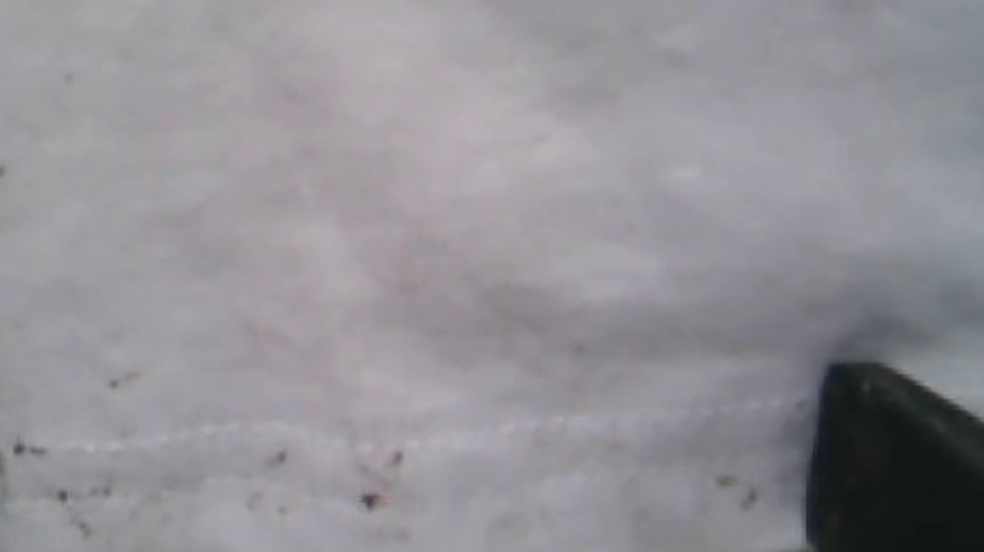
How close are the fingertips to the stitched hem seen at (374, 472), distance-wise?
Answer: 6 mm.
